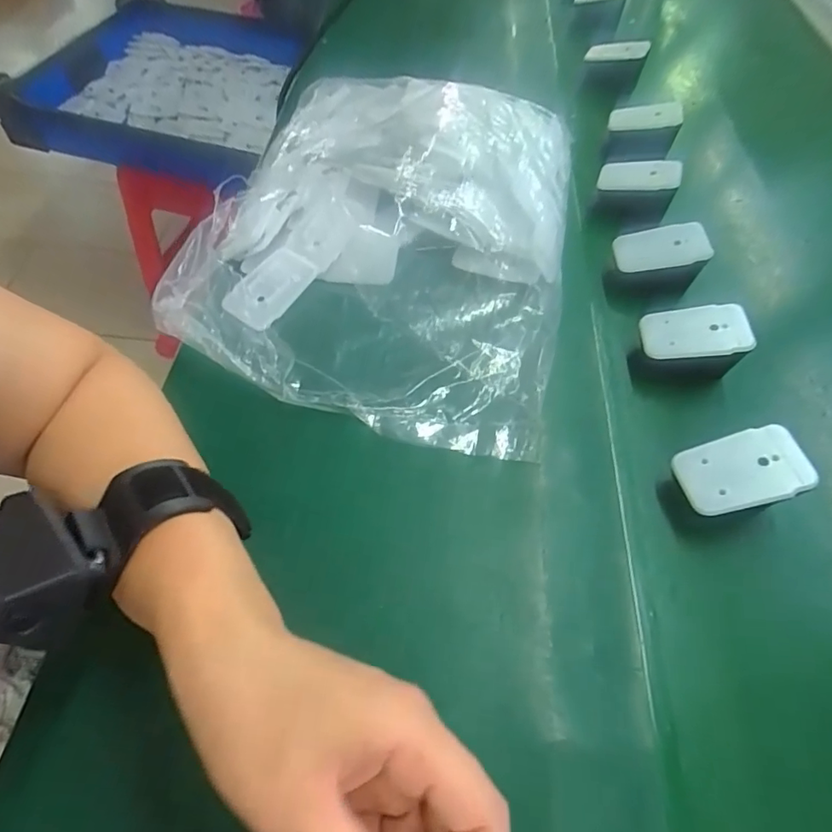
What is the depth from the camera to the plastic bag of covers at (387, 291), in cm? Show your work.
Opposite edges: (154, 291), (561, 288)
Actual span across the line of sight ≈ 30.9 cm
Span in the image = √((561 - 154)² + (291 - 288)²) = 407 px
Focal length ≈ 540 px
Distance = focal length · actual span / span in the image = 540 · 30.9 / 407 = 41.0 cm
